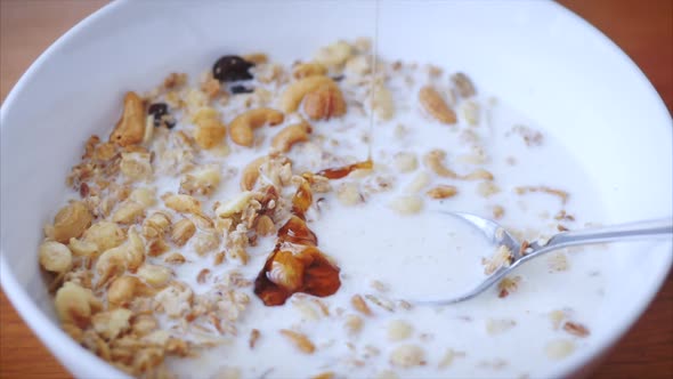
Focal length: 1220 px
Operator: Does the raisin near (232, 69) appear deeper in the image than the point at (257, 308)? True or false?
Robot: True
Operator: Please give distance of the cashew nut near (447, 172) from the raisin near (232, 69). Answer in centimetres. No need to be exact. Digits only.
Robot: 8
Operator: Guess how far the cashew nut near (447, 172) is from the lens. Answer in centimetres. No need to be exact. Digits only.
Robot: 37
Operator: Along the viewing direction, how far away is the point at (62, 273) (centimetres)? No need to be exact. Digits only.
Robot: 34
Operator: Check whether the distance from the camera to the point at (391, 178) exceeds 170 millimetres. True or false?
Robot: True
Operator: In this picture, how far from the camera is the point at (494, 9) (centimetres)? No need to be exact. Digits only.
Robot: 39
